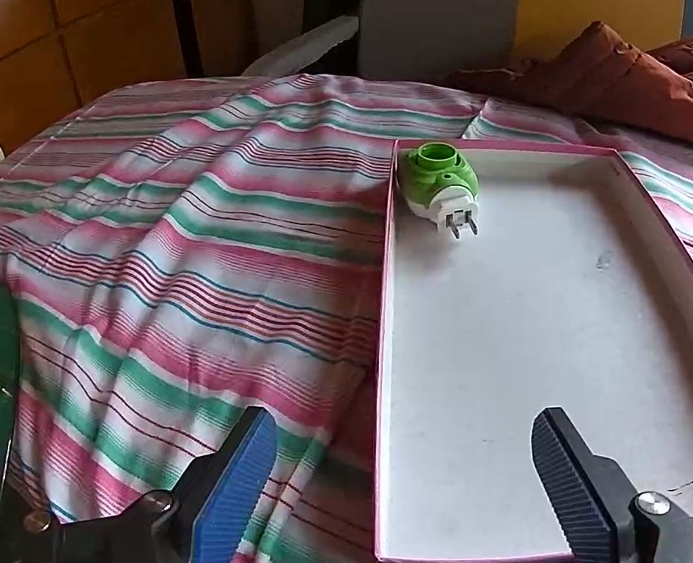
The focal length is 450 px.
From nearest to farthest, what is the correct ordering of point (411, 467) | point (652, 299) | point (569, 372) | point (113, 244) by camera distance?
point (411, 467)
point (569, 372)
point (652, 299)
point (113, 244)

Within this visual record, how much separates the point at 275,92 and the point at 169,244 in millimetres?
288

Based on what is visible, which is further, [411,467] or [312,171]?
[312,171]

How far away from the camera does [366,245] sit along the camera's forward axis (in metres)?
0.297

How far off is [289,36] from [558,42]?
894 mm

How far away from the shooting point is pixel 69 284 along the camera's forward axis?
31.2cm

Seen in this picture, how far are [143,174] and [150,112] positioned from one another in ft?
0.695

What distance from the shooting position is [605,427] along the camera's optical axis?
177mm

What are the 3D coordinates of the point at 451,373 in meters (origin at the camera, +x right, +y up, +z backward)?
(0.051, -0.046, -0.213)

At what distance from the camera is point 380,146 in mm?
396

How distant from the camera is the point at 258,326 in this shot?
25.6 cm

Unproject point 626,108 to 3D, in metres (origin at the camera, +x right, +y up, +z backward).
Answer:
(0.288, 0.187, -0.375)

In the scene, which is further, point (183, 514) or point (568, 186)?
point (568, 186)

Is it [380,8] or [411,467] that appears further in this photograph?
[380,8]

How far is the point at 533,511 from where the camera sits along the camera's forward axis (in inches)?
6.15

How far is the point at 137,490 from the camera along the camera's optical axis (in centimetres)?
18.4

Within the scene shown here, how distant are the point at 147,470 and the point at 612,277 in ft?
0.946

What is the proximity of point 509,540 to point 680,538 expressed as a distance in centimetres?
11.7

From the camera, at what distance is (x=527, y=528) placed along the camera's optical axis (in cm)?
15.1

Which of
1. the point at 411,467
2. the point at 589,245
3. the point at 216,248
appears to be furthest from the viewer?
the point at 216,248

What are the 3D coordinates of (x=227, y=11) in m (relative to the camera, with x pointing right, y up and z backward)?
(-0.397, 0.836, -1.176)

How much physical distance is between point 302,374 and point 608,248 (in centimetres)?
21.5

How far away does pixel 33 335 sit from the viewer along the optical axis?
10.01 inches
